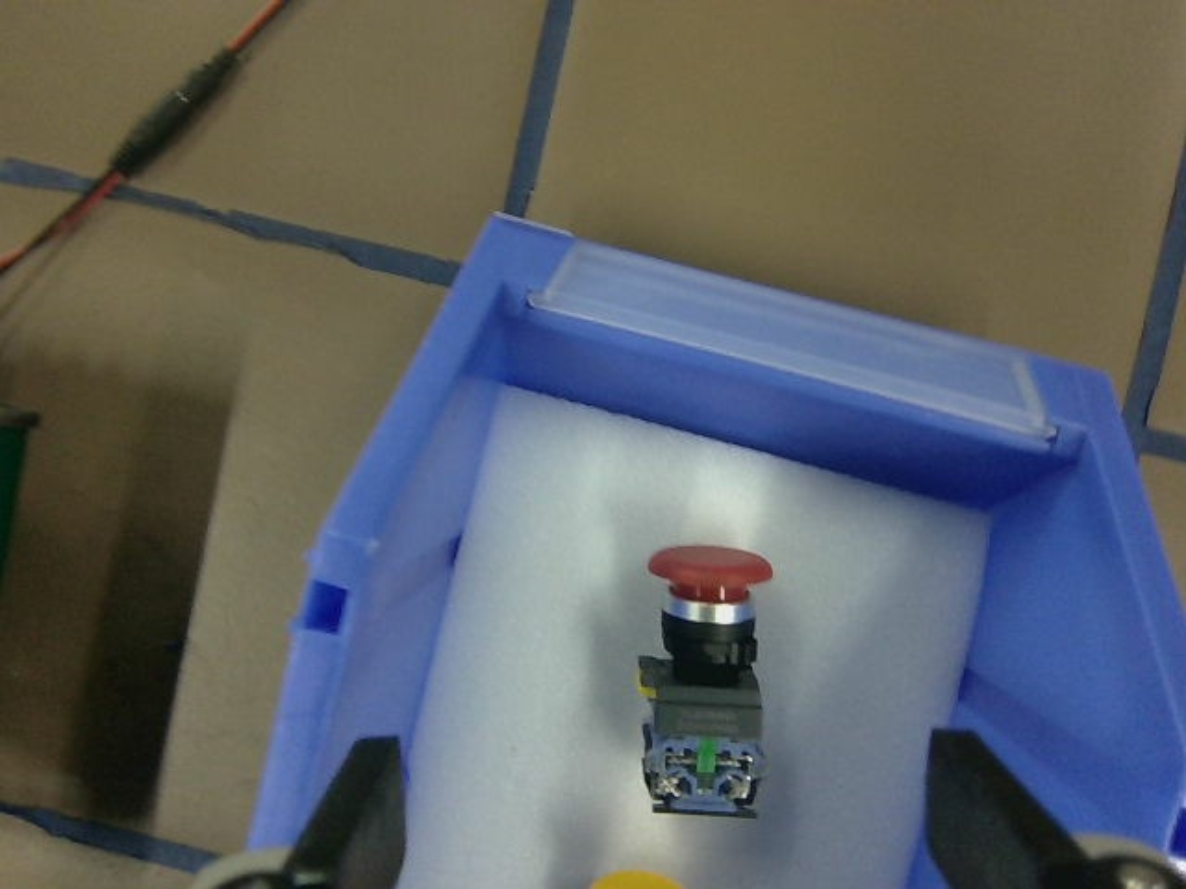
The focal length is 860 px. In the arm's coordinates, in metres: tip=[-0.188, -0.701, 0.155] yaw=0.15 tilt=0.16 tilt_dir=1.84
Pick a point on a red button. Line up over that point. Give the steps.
Red button: pixel (701, 573)
Going straight down, the gripper lands at: (642, 635)
Error right in the image ≈ 0.016 m
Error up in the image ≈ 0.024 m
Image right, in the arm's axes = (cos(yaw), sin(yaw)) = (cos(0.15), sin(0.15)) = (0.989, 0.149)
Image up, in the arm's axes = (-sin(yaw), cos(yaw)) = (-0.149, 0.989)
Move = error right · image right + error up · image up = 0.016 · (0.989, 0.149) + 0.024 · (-0.149, 0.989) = (0.012, 0.026) m
Goal = tip + move = (-0.188, -0.701) + (0.012, 0.026) = (-0.176, -0.675) m
Distance to move = √(0.012² + 0.026²) = 0.029 m
Lined up before the move (within 0.02 m)? 0.029 ≥ 0.02, so no
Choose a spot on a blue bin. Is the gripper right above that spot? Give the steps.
Blue bin: pixel (1010, 434)
Going straight down, the gripper lands at: (642, 635)
Error right in the image ≈ 0.107 m
Error up in the image ≈ 0.063 m
Image right, in the arm's axes = (cos(yaw), sin(yaw)) = (cos(0.15), sin(0.15)) = (0.989, 0.149)
Image up, in the arm's axes = (-sin(yaw), cos(yaw)) = (-0.149, 0.989)
Move = error right · image right + error up · image up = 0.107 · (0.989, 0.149) + 0.063 · (-0.149, 0.989) = (0.096, 0.078) m
Goal = tip + move = (-0.188, -0.701) + (0.096, 0.078) = (-0.092, -0.623) m
Distance to move = √(0.096² + 0.078²) = 0.124 m
Lined up (within 0.02 m)? 0.124 ≥ 0.02, so no
